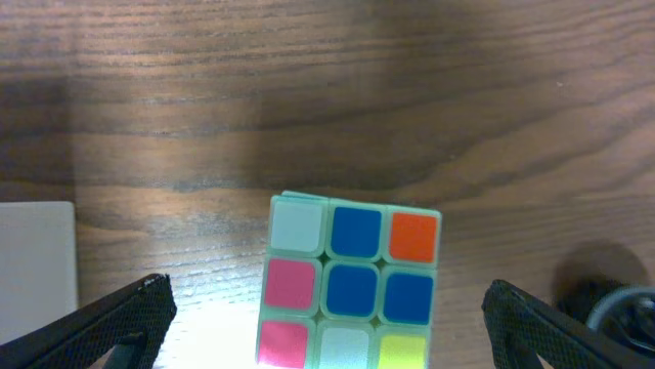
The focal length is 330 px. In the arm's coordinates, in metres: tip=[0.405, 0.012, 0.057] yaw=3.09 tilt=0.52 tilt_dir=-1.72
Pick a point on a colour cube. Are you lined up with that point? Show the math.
Colour cube: pixel (346, 312)
Going straight down, the gripper lands at: (322, 298)
Gap right in the picture ≈ 0.007 m
Gap up in the picture ≈ -0.005 m
Picture right, in the arm's axes = (cos(yaw), sin(yaw)) = (cos(3.09), sin(3.09)) = (-0.999, 0.052)
Picture up, in the arm's axes = (-sin(yaw), cos(yaw)) = (-0.052, -0.999)
Move = gap right × picture right + gap up × picture up = 0.007 × (-0.999, 0.052) + (-0.005) × (-0.052, -0.999) = (-0.007, 0.005) m
Goal = tip + move = (0.405, 0.012) + (-0.007, 0.005) = (0.398, 0.017) m
Length of the move = √((-0.007)² + 0.005²) = 0.009 m
Lined up (within 0.02 m)? 0.009 < 0.02, so yes
